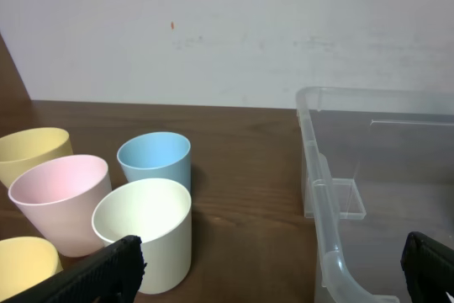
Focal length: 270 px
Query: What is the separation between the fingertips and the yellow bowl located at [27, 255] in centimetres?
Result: 21.0
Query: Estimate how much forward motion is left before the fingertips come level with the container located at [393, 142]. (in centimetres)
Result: 25.2
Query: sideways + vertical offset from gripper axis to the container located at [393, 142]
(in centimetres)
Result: right: 16.4 and down: 7.2
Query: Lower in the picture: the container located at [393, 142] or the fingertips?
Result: the fingertips
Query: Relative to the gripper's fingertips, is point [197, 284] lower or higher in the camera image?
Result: lower
